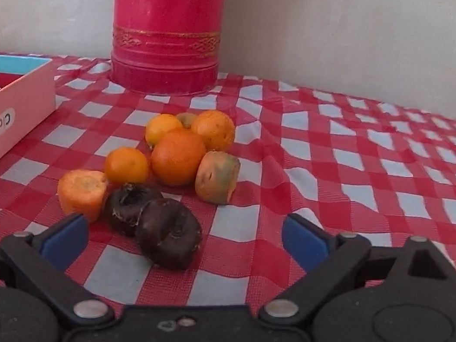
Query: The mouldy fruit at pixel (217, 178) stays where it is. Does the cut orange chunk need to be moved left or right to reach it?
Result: right
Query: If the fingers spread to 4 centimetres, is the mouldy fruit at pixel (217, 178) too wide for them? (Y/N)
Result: N
